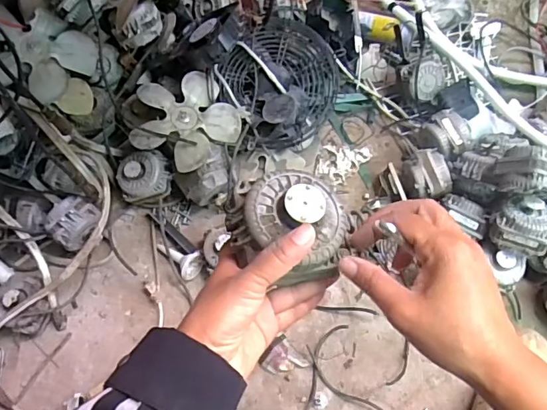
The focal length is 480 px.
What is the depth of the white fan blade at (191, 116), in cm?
83.7
